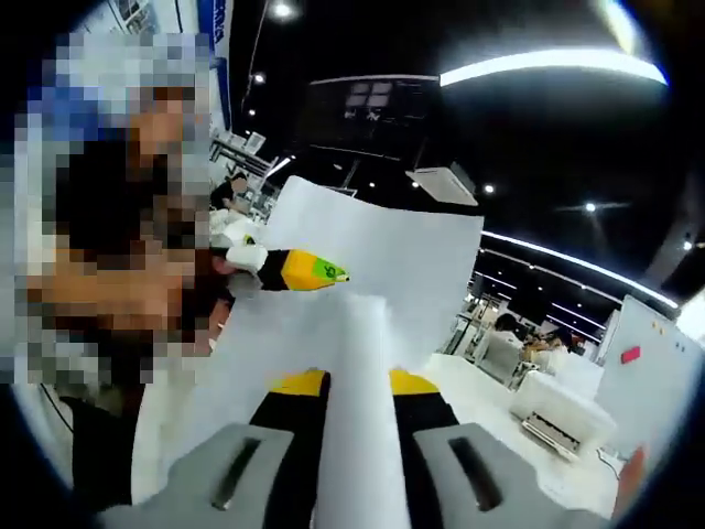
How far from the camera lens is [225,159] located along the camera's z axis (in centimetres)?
368.8

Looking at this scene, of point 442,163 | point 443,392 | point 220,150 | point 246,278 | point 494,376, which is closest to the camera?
point 246,278

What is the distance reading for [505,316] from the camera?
7.379 ft

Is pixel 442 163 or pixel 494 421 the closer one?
pixel 494 421

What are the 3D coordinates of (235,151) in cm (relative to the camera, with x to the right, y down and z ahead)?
(-230.7, -226.7, 371.4)

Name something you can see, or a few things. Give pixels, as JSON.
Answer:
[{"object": "raised sheet", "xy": [364, 276]}]

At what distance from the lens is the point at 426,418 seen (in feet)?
0.220

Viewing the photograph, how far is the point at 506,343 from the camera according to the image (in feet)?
6.356

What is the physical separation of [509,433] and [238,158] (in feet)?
16.580

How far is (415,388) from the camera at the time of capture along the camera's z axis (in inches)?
3.43

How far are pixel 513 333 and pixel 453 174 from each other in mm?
2174

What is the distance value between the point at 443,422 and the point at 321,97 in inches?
41.30

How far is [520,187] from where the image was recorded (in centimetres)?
249.7

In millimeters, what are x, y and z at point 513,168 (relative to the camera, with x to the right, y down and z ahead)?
(2070, -1276, 2255)

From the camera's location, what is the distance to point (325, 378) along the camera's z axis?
0.095 metres

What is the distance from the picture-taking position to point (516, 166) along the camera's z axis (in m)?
2.205

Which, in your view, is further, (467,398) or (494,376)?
(494,376)

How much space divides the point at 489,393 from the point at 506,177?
302.4 cm
